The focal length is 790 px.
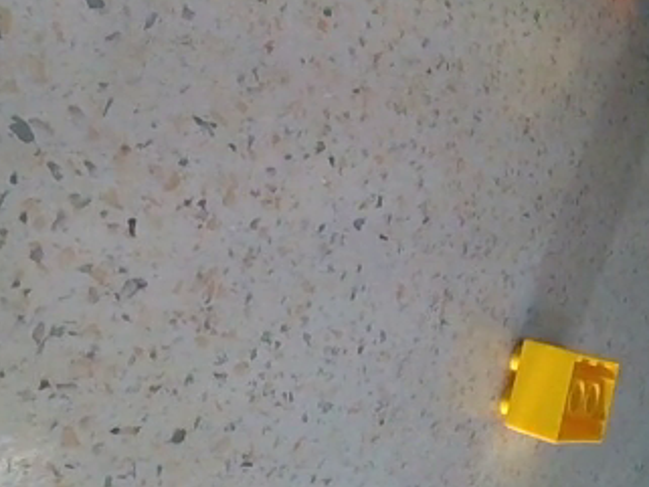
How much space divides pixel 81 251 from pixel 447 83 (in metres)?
0.126

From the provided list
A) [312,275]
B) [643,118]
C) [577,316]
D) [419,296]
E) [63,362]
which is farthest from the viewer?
[643,118]

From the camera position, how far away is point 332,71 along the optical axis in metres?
0.187

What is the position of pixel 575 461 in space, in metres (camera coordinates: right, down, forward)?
(0.111, 0.097, 0.357)

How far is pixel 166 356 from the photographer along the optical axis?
16.2 centimetres

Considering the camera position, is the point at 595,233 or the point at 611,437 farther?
the point at 611,437

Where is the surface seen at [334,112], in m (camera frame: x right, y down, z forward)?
(0.002, -0.032, 0.190)

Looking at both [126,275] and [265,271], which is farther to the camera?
[265,271]

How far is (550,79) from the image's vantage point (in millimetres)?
278

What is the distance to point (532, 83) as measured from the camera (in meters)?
0.268

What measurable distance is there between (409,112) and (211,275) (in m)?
0.079

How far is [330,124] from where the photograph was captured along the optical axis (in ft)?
0.622

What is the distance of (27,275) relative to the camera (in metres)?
0.135

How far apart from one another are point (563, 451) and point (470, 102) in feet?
0.586

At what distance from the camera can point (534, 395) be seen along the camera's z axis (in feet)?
0.913

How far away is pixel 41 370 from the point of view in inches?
5.52

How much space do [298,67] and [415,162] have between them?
2.20 inches

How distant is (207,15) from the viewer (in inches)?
6.11

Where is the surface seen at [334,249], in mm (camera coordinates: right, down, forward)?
(2, 1, 199)

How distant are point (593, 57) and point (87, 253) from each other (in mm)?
230

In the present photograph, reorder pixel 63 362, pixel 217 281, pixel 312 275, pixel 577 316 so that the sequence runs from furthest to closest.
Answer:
pixel 577 316
pixel 312 275
pixel 217 281
pixel 63 362

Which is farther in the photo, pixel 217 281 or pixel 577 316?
pixel 577 316

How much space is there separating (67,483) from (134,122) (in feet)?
0.226
